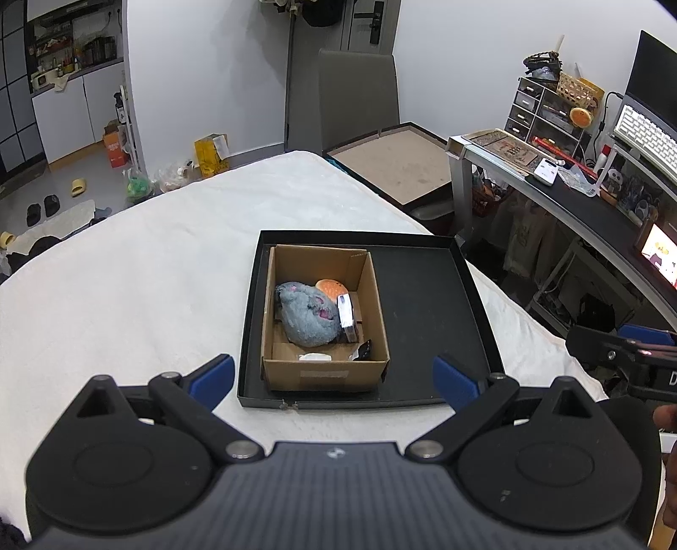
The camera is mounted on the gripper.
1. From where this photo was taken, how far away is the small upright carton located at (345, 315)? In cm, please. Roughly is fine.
Around 41 centimeters
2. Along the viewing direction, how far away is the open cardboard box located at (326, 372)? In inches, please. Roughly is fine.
Around 14 inches
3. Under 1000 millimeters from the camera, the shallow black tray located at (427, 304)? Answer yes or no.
Yes
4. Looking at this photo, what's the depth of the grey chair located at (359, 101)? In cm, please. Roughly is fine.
Around 95 centimeters
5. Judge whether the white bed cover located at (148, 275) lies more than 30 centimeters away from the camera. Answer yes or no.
Yes
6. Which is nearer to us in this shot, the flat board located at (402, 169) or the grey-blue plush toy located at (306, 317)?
The grey-blue plush toy
